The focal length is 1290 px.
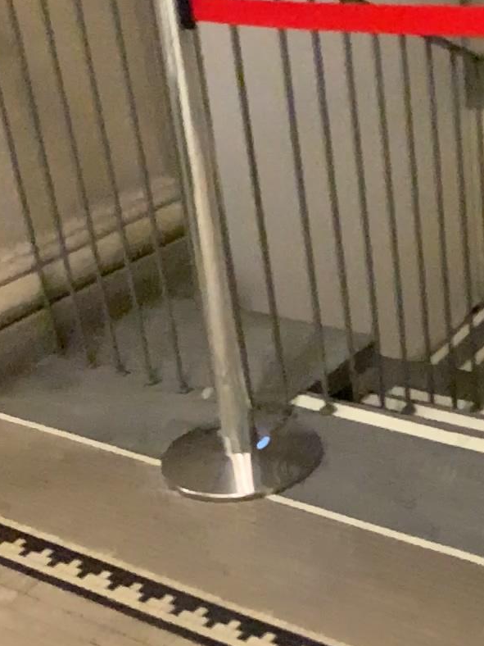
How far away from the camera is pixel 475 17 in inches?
82.2

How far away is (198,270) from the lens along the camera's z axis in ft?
8.73

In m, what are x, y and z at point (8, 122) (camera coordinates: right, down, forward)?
(-0.57, -0.49, 3.23)

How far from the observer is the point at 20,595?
244cm

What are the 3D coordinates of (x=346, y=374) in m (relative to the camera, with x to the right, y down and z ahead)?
(0.26, 0.13, 3.23)

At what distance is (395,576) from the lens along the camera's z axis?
234 cm

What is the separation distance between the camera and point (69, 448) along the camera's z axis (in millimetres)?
2969

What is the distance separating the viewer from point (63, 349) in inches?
136

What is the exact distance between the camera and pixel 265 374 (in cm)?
315

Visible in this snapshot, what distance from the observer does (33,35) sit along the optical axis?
10.5 feet

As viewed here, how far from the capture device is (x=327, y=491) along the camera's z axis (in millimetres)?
2620
